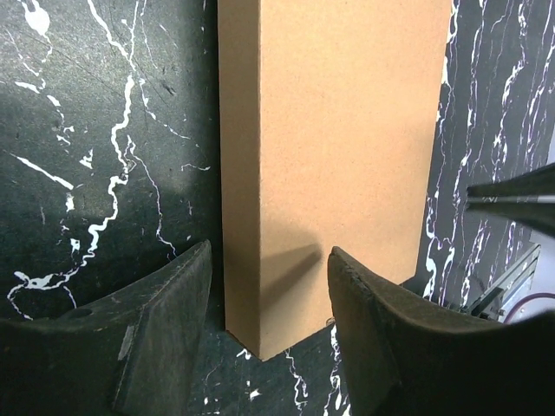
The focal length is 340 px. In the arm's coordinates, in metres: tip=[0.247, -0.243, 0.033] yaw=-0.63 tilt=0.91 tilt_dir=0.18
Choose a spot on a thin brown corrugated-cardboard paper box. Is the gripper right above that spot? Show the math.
Thin brown corrugated-cardboard paper box: pixel (330, 82)
Going straight down, the gripper lands at: (267, 253)
Offset right in the image ~ 0.023 m
Offset up in the image ~ 0.071 m
Image right, in the arm's axes = (cos(yaw), sin(yaw)) = (cos(-0.63), sin(-0.63)) = (0.808, -0.589)
Image up, in the arm's axes = (-sin(yaw), cos(yaw)) = (0.589, 0.808)
Move = offset right * image right + offset up * image up = 0.023 * (0.808, -0.589) + 0.071 * (0.589, 0.808) = (0.060, 0.044) m
Goal = tip + move = (0.247, -0.243) + (0.060, 0.044) = (0.307, -0.199) m
Length of the move = sqrt(0.060**2 + 0.044**2) = 0.074 m
Lined up (within 0.02 m)? 0.074 >= 0.02, so no
